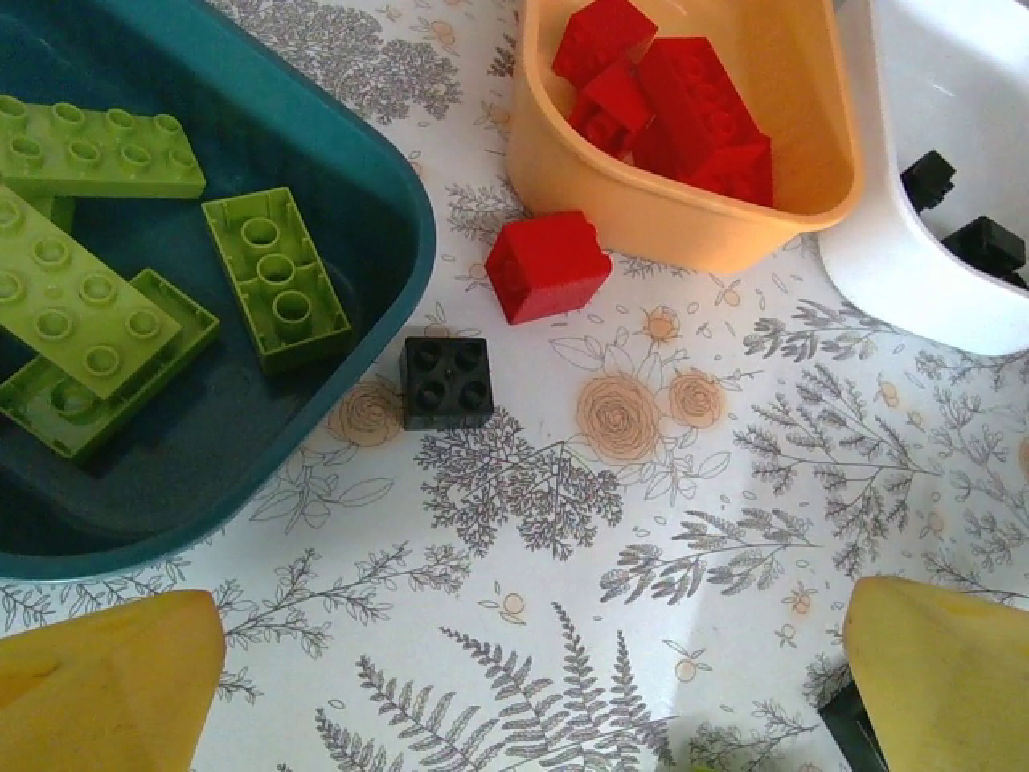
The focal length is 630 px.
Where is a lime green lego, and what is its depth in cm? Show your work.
Pixel: (277, 274)
Edge pixels: (248, 195), (311, 360)
Size in pixels = √((311 - 248)² + (360 - 195)²) = 177 px
Physical size ≈ 6.6 cm
Distance = focal length × physical size / size in pixels = 630 × 6.6 / 177 = 23.5 cm
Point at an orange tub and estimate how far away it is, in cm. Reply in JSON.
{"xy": [777, 47], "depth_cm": 35.2}
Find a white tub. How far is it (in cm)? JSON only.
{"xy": [938, 68], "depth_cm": 43.1}
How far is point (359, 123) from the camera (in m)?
0.21
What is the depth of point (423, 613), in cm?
22.0
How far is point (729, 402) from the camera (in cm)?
29.4
